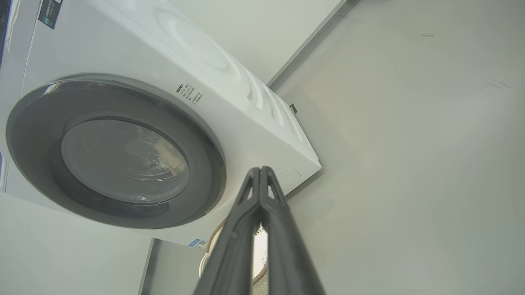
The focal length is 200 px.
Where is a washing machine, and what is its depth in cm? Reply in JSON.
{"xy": [142, 121], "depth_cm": 40.2}
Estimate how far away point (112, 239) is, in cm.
119.8
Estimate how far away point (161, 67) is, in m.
0.36
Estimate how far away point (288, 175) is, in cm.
58.4
